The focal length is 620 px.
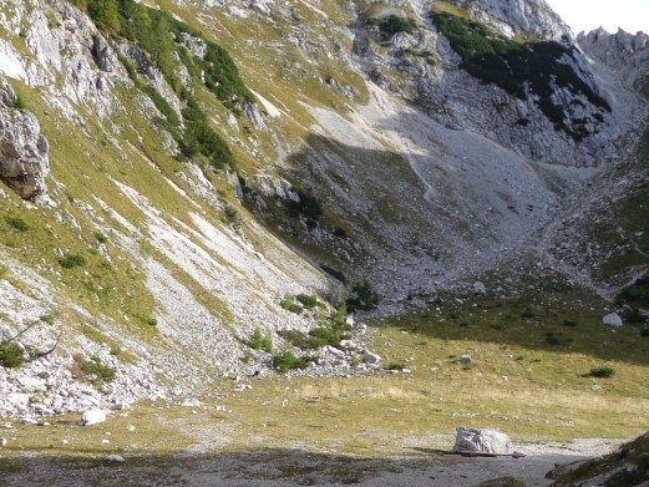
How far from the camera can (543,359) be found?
5875cm

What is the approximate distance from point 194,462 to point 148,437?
4170 mm

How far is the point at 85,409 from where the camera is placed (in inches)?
1386

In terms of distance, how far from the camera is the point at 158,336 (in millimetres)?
44644

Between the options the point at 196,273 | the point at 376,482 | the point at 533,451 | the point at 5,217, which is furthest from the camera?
the point at 196,273

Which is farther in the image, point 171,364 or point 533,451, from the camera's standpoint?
point 171,364

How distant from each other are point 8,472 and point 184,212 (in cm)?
3997

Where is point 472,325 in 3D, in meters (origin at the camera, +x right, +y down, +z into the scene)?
(16.78, 9.14, 68.96)

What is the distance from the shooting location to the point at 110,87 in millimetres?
69822

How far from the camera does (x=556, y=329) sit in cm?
6892

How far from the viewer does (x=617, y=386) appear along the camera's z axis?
52.1m

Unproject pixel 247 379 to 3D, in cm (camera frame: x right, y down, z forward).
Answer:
(-528, 964, 4694)

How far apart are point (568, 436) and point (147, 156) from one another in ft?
165

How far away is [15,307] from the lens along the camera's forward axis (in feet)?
121

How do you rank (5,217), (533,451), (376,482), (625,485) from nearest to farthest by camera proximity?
(625,485) → (376,482) → (533,451) → (5,217)

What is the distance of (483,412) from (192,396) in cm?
1989

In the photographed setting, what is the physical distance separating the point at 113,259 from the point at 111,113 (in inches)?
1010

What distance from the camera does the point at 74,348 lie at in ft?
124

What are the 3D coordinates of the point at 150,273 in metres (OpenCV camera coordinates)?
(-12.95, 2.10, 49.94)

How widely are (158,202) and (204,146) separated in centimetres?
1949

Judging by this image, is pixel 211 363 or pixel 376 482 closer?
pixel 376 482

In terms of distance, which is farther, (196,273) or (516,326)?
(516,326)

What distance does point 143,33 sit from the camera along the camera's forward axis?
8183 centimetres
